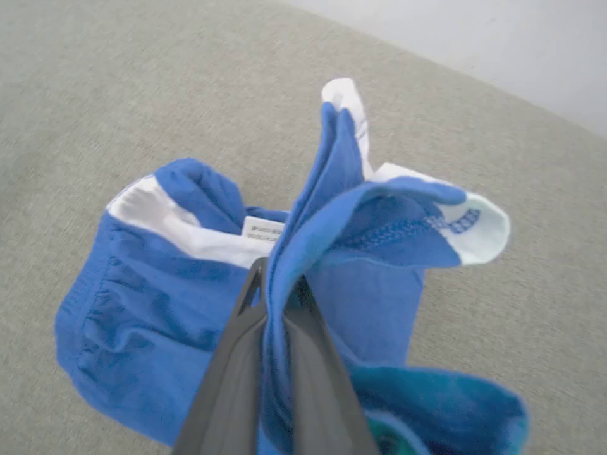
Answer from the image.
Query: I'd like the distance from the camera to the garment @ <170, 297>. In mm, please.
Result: 156
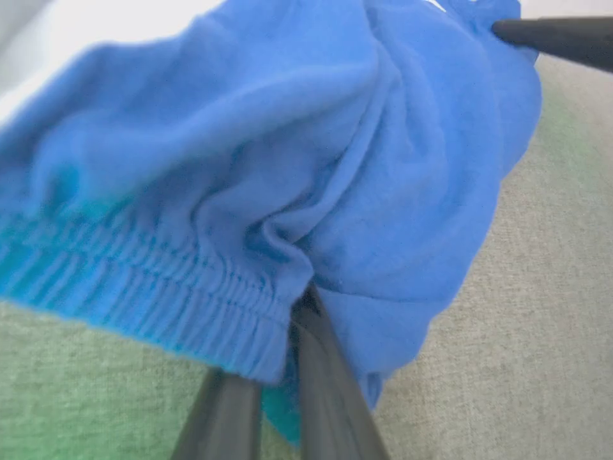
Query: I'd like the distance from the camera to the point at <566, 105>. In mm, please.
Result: 219
